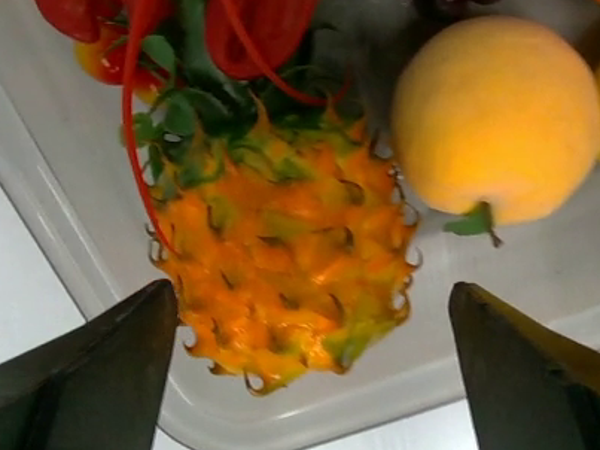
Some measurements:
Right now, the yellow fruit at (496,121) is 9.2 centimeters from the gripper tips.
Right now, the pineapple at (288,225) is 4.1 centimeters from the gripper tips.
